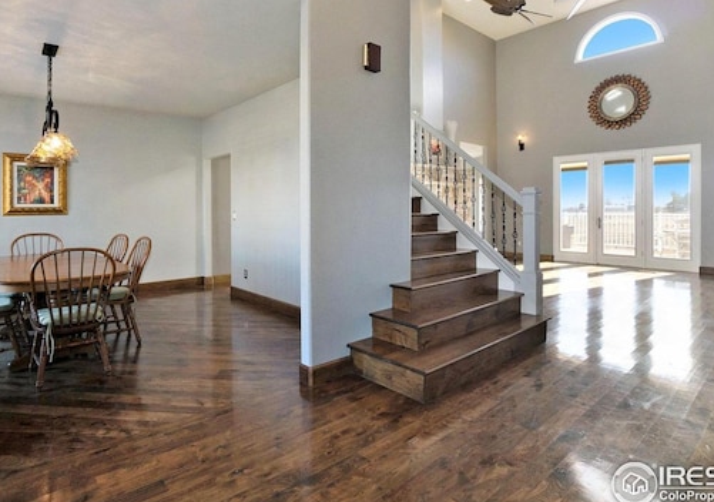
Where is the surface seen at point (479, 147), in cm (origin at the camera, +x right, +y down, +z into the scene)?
(265, -228, 886)

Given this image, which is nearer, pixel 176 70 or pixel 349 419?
pixel 349 419

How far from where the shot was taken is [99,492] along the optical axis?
1614 millimetres

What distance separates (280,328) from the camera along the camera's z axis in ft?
13.5

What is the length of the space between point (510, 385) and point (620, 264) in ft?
22.0

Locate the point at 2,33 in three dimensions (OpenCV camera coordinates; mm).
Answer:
(-2920, -1786, 3010)

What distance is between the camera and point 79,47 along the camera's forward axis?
3371 millimetres

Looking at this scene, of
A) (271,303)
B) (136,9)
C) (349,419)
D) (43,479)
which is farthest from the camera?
(271,303)

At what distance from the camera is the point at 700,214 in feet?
23.5

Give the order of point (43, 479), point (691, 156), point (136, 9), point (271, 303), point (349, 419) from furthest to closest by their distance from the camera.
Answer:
point (691, 156)
point (271, 303)
point (136, 9)
point (349, 419)
point (43, 479)

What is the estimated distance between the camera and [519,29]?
8595mm

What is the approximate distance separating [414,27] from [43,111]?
19.3 ft

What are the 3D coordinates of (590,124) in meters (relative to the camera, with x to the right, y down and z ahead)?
(4.57, -2.50, 8.09)

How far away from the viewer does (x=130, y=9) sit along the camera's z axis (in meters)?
2.77

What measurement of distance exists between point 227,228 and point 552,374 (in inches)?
219

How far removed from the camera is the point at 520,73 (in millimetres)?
8870

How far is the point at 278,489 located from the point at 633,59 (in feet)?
29.9

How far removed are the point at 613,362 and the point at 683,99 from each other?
21.0 ft

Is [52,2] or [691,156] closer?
[52,2]

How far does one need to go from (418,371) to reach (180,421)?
139 centimetres

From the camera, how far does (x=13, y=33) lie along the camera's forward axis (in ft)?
9.90

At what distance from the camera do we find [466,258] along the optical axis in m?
4.08
